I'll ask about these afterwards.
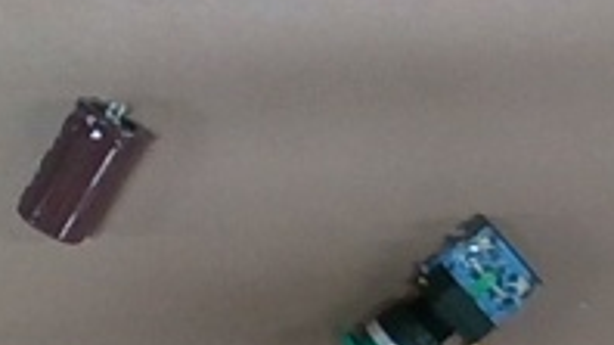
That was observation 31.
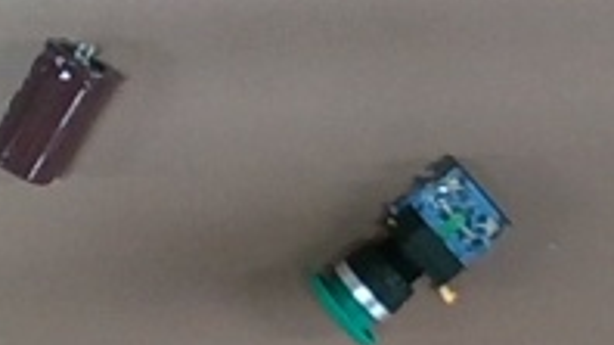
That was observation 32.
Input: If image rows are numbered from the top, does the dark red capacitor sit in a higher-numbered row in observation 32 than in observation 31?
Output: no
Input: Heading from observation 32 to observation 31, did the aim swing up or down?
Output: up
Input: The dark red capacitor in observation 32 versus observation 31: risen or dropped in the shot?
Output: risen
